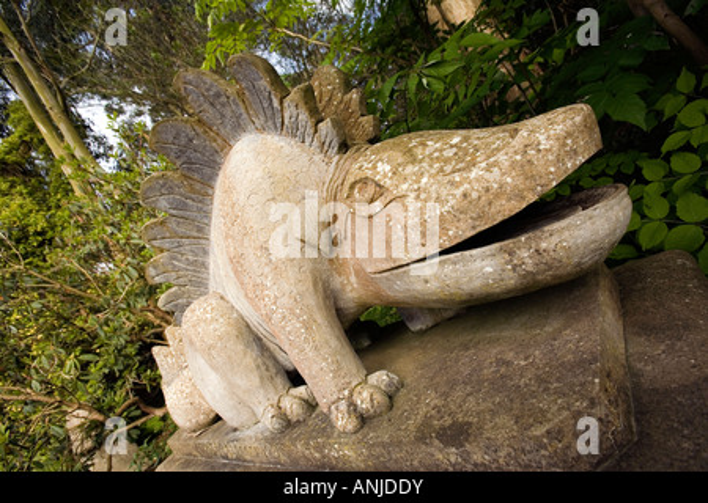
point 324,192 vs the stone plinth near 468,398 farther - point 324,192
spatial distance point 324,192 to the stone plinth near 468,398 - 55.3 centimetres
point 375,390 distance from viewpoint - 105.4 centimetres
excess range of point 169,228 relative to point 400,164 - 32.7 centimetres
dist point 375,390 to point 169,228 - 74.3 centimetres
